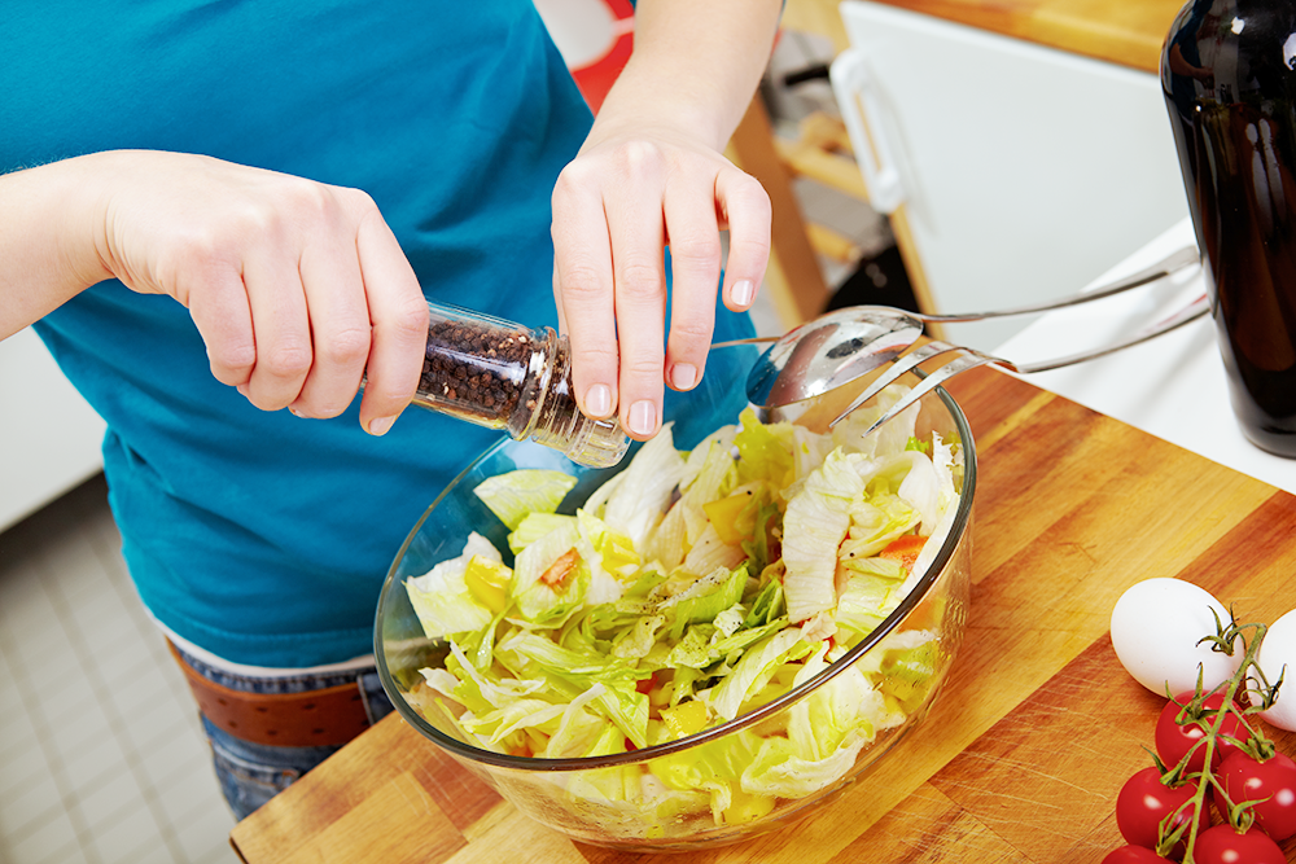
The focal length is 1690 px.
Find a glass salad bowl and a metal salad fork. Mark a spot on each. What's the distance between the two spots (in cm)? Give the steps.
Glass salad bowl: at (732, 697), depth ≈ 67.8 cm
Metal salad fork: at (999, 362), depth ≈ 75.9 cm
Gap in the image plane ≈ 18.6 cm
Depth gap = 75.9 − 67.8 = 8.1 cm
Distance = √(gap in the image plane² + depth gap²) = √(18.6² + 8.1²) = 20.3 cm
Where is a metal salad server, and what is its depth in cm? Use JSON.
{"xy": [891, 338], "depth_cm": 77.9}
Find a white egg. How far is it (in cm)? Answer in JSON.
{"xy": [1170, 636], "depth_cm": 67.9}
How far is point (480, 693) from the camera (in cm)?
73.7
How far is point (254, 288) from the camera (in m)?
0.648
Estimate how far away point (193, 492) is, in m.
0.891
